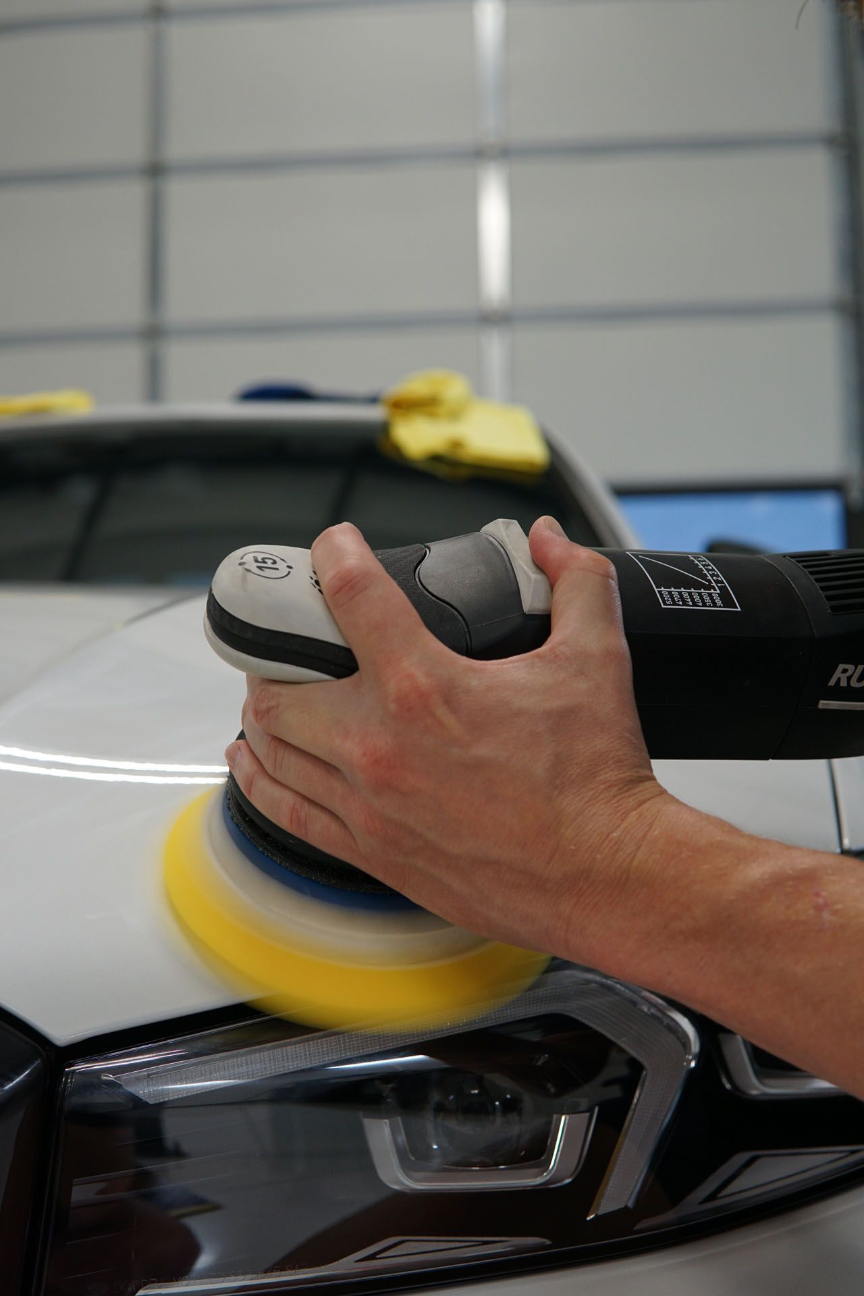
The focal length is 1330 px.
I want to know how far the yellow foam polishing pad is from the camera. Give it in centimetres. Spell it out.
fifty-six centimetres

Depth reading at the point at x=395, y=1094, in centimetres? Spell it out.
fifty-five centimetres

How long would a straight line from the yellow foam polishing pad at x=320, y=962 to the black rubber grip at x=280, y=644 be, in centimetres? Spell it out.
thirteen centimetres

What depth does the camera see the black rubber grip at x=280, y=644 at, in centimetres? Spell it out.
fifty-five centimetres

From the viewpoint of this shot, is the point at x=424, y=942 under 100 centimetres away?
yes

